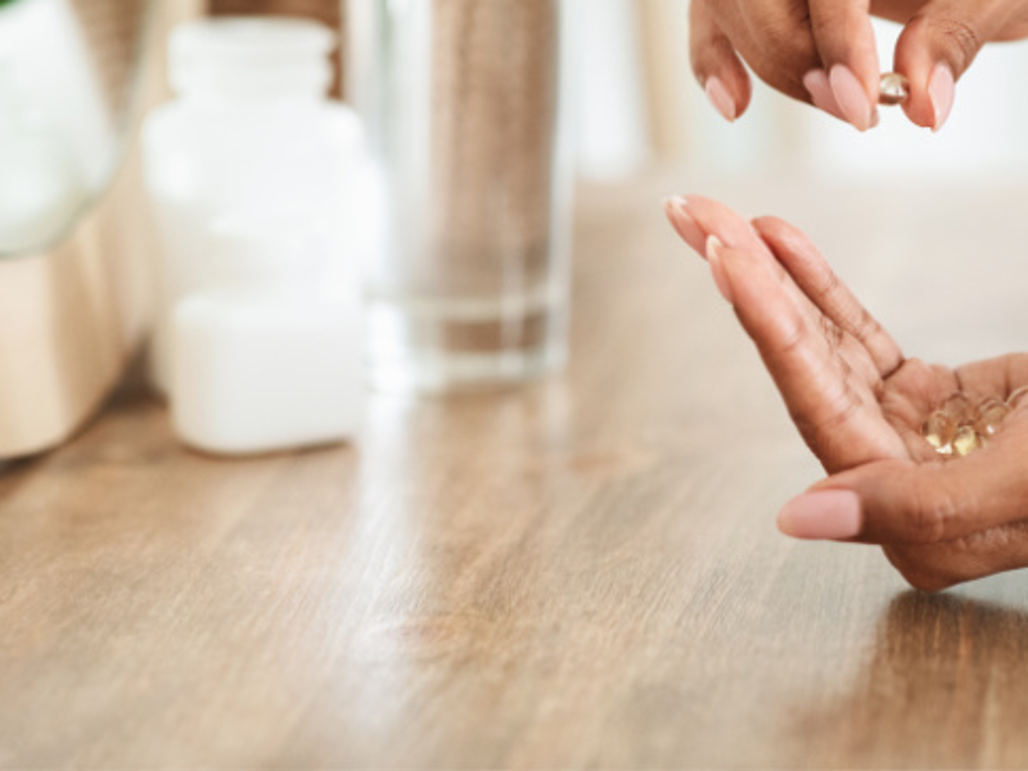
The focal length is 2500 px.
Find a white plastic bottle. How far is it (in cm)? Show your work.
Position in the image: (251, 149)
Endpoints: (166, 386), (276, 18)
Apparent size = sqrt((276 - 166)**2 + (386 - 18)**2) = 384 px
True size ~ 10.2 cm
Depth = focal length * true size / apparent size = 2500 * 10.2 / 384 = 66.4 cm
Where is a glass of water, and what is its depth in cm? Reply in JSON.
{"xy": [461, 81], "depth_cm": 69.4}
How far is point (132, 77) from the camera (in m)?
0.72
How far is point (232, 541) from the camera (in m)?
0.59
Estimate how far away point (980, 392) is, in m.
0.60
